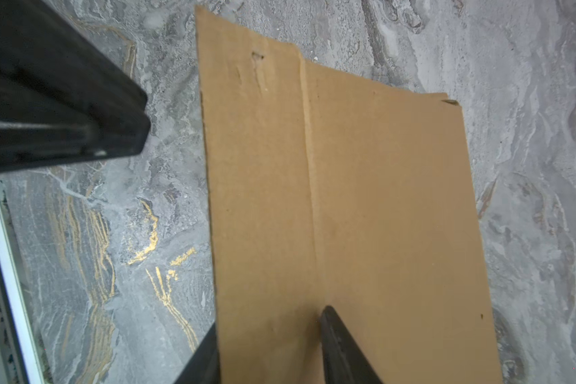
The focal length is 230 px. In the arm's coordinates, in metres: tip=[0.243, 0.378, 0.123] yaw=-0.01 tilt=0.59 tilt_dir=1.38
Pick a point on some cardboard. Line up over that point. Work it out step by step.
Cardboard: at (342, 210)
Going straight down, the gripper lands at: (273, 320)
Gap right in the picture ≈ 0.034 m
Gap up in the picture ≈ 0.042 m
Picture right, in the arm's axes = (cos(yaw), sin(yaw)) = (cos(-0.01), sin(-0.01)) = (1.000, -0.010)
Picture up, in the arm's axes = (-sin(yaw), cos(yaw)) = (0.010, 1.000)
Move = gap right × picture right + gap up × picture up = 0.034 × (1.000, -0.010) + 0.042 × (0.010, 1.000) = (0.034, 0.042) m
New position = tip + move = (0.243, 0.378) + (0.034, 0.042) = (0.277, 0.420) m
Distance to move = √(0.034² + 0.042²) = 0.054 m
Lined up to begin with (within 0.02 m)? 0.054 ≥ 0.02, so no
